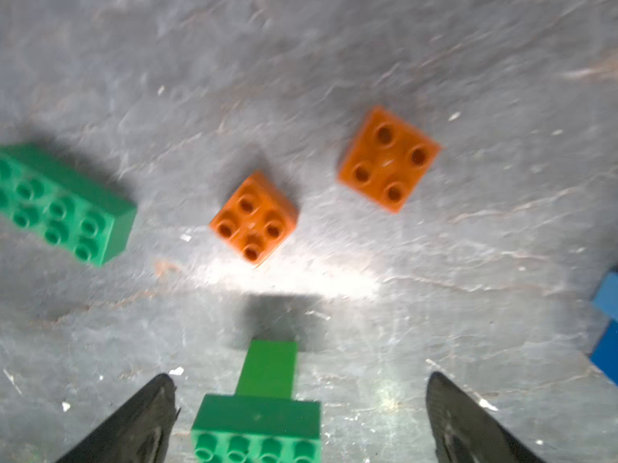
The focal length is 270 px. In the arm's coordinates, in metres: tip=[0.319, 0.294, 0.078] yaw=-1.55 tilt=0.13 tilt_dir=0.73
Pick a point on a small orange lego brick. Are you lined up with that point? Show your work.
Small orange lego brick: at (392, 154)
Where the gripper would land: (312, 280)
Error right in the image ≈ 0.033 m
Error up in the image ≈ 0.070 m
Image right, in the arm's axes = (cos(yaw), sin(yaw)) = (cos(-1.55), sin(-1.55)) = (0.021, -1.000)
Image up, in the arm's axes = (-sin(yaw), cos(yaw)) = (1.000, 0.021)
Move = error right × image right + error up × image up = 0.033 × (0.021, -1.000) + 0.070 × (1.000, 0.021) = (0.071, -0.032) m
Target = tip + move = (0.319, 0.294) + (0.071, -0.032) = (0.390, 0.262) m
Distance to move = √(0.071² + (-0.032)²) = 0.078 m
Lined up (within 0.02 m)? 0.078 ≥ 0.02, so no
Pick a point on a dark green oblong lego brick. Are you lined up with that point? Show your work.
Dark green oblong lego brick: at (58, 205)
Where the gripper would land: (312, 280)
Error right in the image ≈ -0.125 m
Error up in the image ≈ 0.046 m
Image right, in the arm's axes = (cos(yaw), sin(yaw)) = (cos(-1.55), sin(-1.55)) = (0.021, -1.000)
Image up, in the arm's axes = (-sin(yaw), cos(yaw)) = (1.000, 0.021)
Move = error right × image right + error up × image up = -0.125 × (0.021, -1.000) + 0.046 × (1.000, 0.021) = (0.043, 0.126) m
Target = tip + move = (0.319, 0.294) + (0.043, 0.126) = (0.362, 0.420) m
Distance to move = √(0.043² + 0.126²) = 0.133 m
Lined up (within 0.02 m)? 0.133 ≥ 0.02, so no
